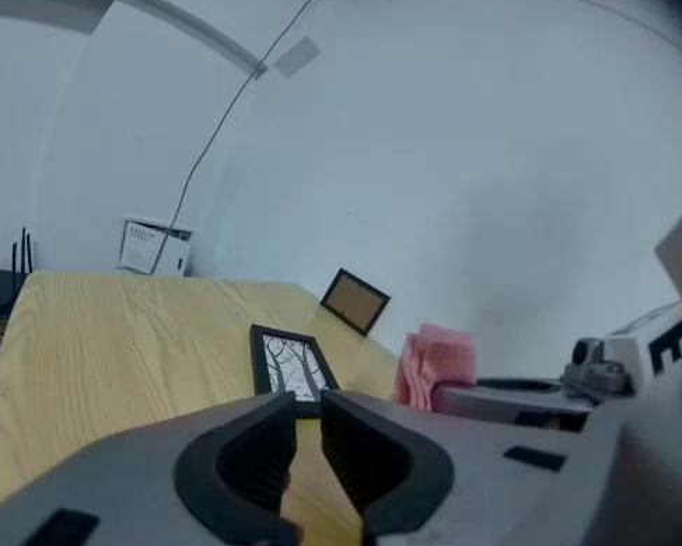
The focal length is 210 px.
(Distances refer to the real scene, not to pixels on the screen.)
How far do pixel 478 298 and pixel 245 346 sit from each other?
1.468 ft

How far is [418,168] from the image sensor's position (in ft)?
1.61

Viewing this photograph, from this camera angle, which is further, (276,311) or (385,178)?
(385,178)

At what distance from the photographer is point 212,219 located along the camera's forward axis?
831 mm

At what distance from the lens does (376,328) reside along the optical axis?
51.3 cm

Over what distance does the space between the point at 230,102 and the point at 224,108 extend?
0.120ft

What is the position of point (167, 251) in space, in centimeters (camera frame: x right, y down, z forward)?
(-67.8, -9.6, 66.4)

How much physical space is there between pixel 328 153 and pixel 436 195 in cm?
35.4

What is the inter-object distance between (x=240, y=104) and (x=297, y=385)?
3.472 feet

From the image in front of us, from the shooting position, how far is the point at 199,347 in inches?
8.34

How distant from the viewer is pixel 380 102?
0.55 meters

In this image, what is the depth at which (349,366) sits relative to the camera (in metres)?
0.35

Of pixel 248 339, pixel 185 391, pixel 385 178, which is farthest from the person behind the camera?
pixel 385 178

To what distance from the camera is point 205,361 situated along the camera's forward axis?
0.651 ft

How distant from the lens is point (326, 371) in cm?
28.6

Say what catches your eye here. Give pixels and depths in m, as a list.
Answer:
- cloth (434, 360): 0.138 m

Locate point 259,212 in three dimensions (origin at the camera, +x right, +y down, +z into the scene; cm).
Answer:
(-30.2, -23.6, 74.7)

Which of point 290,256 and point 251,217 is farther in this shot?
point 251,217
